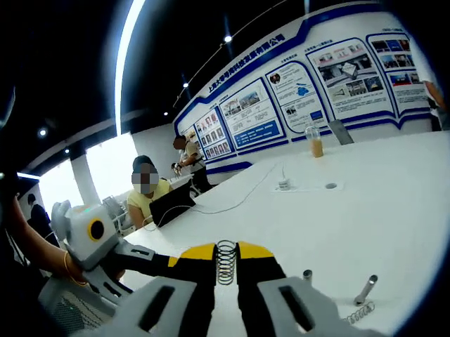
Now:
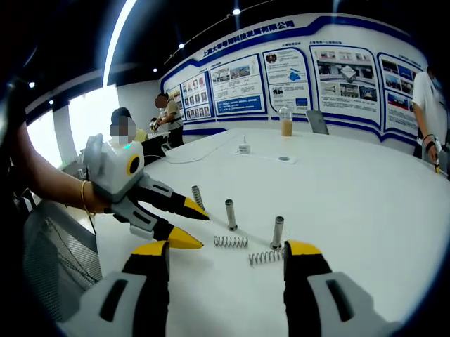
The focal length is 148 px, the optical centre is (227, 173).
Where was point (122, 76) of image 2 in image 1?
[135, 124]
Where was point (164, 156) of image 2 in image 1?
[193, 204]
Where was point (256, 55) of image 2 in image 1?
[260, 78]
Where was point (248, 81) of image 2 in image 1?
[260, 108]
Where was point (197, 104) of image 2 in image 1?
[215, 142]
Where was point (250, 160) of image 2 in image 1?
[297, 196]
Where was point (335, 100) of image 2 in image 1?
[347, 103]
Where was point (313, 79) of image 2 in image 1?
[320, 88]
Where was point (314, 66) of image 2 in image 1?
[317, 74]
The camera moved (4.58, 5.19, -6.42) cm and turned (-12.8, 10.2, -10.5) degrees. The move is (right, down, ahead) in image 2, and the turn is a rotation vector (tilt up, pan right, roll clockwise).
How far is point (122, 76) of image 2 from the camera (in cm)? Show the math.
In image 1: (135, 124)
Lens distortion: too large to triangulate
Depth by eye ≈ 295.4 cm
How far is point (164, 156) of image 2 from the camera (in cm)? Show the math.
In image 1: (193, 204)
Lens distortion: too large to triangulate
Depth by eye ≈ 75.7 cm
